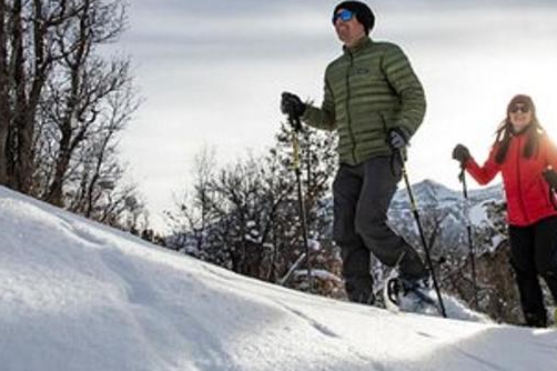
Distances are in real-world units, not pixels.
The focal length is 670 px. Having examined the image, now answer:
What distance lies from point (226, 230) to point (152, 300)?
1786cm

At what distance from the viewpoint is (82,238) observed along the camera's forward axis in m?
1.74

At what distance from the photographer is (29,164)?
1516 centimetres

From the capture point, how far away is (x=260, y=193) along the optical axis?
835 inches

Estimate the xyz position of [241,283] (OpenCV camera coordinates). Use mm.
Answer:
(-106, 292, 2113)

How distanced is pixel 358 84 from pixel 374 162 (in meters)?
0.53

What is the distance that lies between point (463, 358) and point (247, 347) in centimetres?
83

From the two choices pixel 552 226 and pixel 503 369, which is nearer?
pixel 503 369

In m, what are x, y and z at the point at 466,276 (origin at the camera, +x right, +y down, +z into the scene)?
(5.58, 2.64, 19.83)

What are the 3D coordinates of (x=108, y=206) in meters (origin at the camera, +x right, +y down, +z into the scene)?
(-4.30, 0.47, 17.90)

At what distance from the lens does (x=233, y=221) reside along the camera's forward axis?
1969cm

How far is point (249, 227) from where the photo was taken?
18470 millimetres

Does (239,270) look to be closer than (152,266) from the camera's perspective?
No

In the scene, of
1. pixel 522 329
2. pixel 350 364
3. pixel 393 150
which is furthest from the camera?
pixel 393 150

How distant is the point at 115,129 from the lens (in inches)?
882

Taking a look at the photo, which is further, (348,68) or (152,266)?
(348,68)

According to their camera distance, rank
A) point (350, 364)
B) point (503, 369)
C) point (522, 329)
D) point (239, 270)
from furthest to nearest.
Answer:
point (239, 270), point (522, 329), point (503, 369), point (350, 364)

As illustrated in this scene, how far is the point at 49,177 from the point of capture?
62.3 feet

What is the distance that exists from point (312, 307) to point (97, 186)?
2062 cm

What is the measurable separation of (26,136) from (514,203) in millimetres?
12224

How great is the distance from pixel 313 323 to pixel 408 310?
315cm

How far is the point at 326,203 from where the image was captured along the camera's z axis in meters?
22.8

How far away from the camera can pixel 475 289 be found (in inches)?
412
